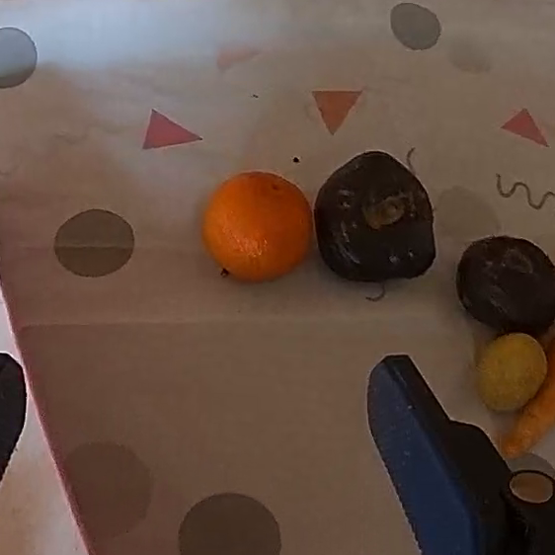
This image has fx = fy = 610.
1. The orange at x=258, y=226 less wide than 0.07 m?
yes
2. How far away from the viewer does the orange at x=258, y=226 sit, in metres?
0.204
